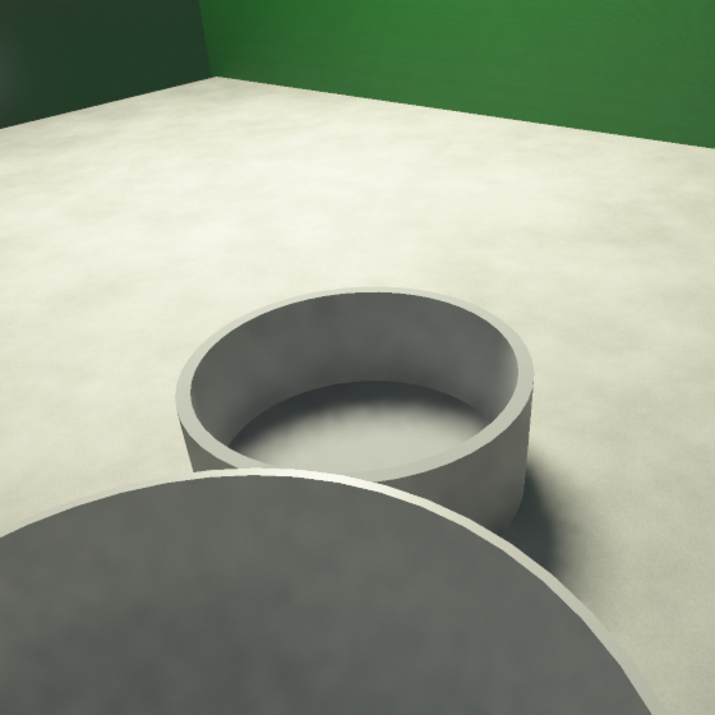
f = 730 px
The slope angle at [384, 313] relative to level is 89 deg.
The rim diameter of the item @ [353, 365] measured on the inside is 0.11 m.
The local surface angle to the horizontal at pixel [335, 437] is 0 deg.
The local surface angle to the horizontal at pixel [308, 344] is 89 deg.
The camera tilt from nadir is 58 deg.
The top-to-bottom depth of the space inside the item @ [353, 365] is 0.04 m.
